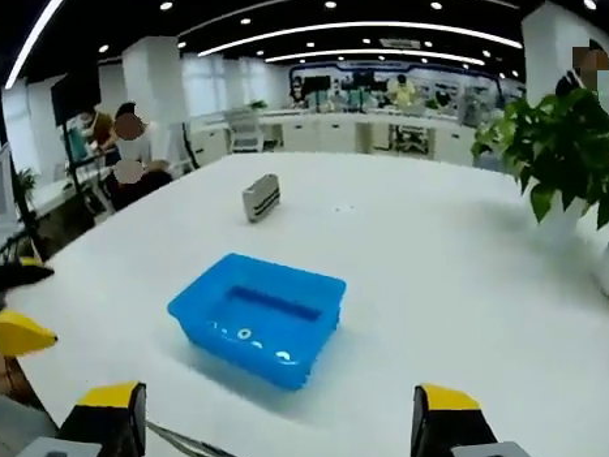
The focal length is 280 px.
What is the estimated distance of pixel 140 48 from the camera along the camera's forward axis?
2.690m

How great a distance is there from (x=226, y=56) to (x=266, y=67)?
1.010 m

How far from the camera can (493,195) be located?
2.064 ft

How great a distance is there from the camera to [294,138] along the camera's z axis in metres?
2.768

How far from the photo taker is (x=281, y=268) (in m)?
0.324

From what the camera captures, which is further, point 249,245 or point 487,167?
point 487,167

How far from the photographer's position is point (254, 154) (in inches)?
47.29

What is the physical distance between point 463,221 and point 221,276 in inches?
18.70

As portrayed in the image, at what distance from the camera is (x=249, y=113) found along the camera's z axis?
9.031 feet

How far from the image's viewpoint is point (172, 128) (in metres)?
1.994

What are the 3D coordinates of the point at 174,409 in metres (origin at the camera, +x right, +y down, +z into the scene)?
(-0.125, 0.177, 0.204)

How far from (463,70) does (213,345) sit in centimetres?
627.2

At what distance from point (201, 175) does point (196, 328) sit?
835 millimetres

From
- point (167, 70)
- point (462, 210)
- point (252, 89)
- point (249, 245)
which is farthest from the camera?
point (252, 89)

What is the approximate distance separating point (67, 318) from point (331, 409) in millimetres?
438

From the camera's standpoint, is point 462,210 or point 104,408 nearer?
point 104,408

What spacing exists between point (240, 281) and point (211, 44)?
562.7cm

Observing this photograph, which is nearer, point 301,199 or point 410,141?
point 301,199

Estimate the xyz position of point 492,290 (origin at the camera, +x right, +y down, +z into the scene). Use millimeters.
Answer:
(269, 81, 317)

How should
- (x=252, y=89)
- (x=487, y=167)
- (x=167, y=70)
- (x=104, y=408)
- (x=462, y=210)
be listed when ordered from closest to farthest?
(x=104, y=408)
(x=462, y=210)
(x=487, y=167)
(x=167, y=70)
(x=252, y=89)

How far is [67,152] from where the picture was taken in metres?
1.278

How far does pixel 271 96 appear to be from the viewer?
5810 millimetres

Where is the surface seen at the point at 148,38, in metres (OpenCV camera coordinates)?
(-2.021, -2.696, 2.640)
